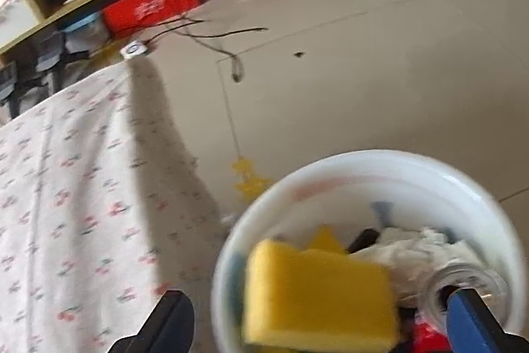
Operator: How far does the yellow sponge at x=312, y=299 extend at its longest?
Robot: approx. 8.9 cm
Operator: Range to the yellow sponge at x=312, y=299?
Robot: approx. 22.5 cm
